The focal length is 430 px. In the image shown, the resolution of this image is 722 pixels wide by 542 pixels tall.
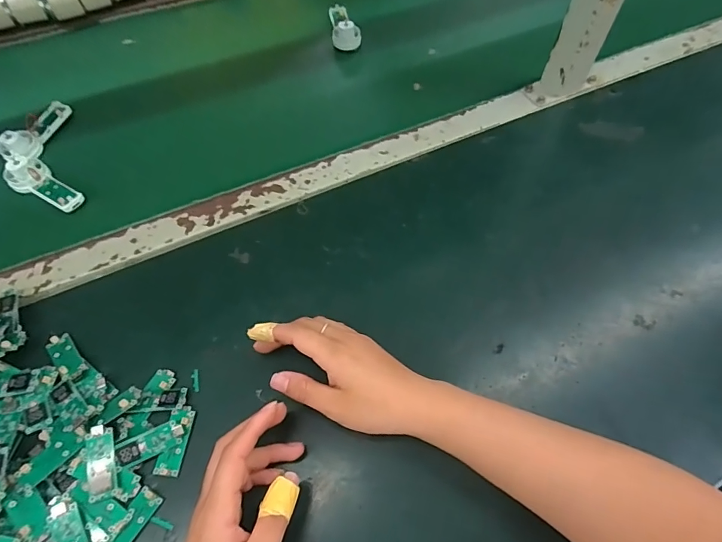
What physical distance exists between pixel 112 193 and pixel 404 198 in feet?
1.140

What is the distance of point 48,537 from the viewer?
11.87 inches

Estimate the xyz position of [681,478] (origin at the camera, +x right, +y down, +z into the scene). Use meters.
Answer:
(0.202, 0.130, 0.264)

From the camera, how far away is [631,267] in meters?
0.425

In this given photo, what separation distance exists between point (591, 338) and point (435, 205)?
197 millimetres

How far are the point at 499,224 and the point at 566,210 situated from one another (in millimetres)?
82

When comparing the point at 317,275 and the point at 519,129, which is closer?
the point at 317,275

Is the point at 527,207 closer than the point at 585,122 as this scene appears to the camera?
Yes

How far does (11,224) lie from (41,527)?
0.407m

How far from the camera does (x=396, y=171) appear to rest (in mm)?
472

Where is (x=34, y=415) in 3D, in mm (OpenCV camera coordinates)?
(-259, 115, 348)

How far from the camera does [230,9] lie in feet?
2.348

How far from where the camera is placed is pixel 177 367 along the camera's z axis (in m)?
0.374

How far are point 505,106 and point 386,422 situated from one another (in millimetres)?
420

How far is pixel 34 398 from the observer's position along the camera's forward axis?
1.166 ft

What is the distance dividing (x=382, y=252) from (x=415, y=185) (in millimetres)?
89

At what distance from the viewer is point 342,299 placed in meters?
0.409

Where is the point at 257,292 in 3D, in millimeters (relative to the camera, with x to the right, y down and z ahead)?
(-99, 21, 414)

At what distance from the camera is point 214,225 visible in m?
0.450

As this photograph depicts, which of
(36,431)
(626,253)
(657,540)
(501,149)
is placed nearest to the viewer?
(657,540)

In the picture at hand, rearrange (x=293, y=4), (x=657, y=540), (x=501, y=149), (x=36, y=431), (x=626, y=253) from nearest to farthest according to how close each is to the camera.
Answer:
(x=657, y=540) → (x=36, y=431) → (x=626, y=253) → (x=501, y=149) → (x=293, y=4)

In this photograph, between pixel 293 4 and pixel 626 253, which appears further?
pixel 293 4

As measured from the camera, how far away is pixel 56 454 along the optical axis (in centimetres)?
32.5
